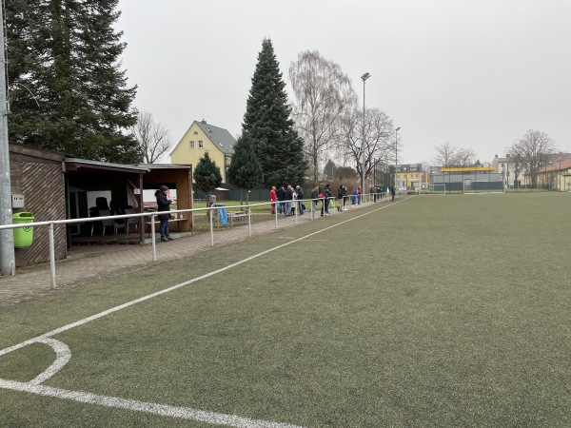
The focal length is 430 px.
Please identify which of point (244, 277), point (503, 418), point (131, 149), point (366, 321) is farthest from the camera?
point (131, 149)

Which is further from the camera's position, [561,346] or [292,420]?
[561,346]

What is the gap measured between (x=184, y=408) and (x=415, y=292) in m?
3.92

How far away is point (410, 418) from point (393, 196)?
1817 inches

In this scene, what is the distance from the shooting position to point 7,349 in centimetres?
400

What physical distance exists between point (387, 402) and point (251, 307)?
2.69 m

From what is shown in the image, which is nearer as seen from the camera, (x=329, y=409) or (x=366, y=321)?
(x=329, y=409)

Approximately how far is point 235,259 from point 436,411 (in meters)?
6.95

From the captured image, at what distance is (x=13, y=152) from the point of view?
922 cm

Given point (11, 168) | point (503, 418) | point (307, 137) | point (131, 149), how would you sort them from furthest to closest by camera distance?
point (307, 137) > point (131, 149) > point (11, 168) > point (503, 418)

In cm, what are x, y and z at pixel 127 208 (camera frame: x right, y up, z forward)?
(-580, 19, 1584)

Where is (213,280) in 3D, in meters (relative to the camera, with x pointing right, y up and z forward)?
(-1.18, -1.09, 7.10)

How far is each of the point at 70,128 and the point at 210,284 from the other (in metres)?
16.8

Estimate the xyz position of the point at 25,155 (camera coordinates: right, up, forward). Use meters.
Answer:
(-5.71, 1.29, 9.49)

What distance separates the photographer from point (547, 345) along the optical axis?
3805 mm

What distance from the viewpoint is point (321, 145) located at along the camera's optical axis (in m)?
43.8

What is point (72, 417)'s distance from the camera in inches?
107

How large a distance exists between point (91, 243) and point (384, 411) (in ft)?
41.5

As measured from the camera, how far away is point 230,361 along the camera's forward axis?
3570 mm

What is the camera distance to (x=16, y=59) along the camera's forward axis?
20625 millimetres

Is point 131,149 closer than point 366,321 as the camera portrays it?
No

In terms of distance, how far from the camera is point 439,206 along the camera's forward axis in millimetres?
32281

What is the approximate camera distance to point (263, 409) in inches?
109
